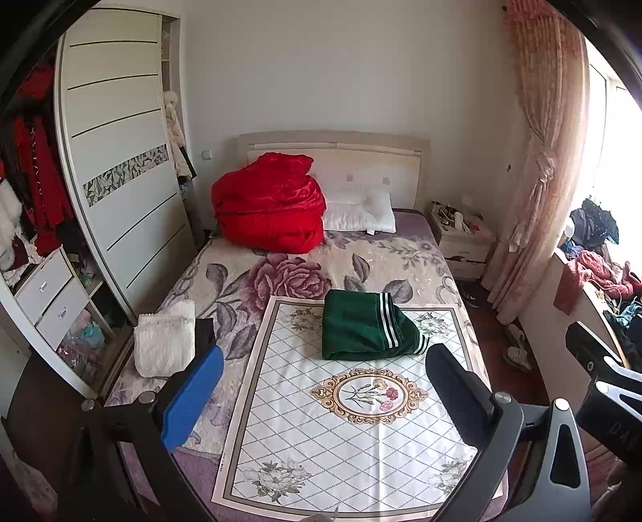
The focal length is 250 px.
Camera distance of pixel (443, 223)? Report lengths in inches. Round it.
65 inches.
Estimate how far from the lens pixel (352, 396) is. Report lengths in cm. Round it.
73 centimeters.
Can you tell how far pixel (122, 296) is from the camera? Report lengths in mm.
1227 millimeters.
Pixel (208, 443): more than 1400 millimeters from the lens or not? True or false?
False.
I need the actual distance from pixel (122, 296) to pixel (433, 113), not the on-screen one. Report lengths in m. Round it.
2.50 meters.
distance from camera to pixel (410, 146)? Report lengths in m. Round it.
1.55 meters.
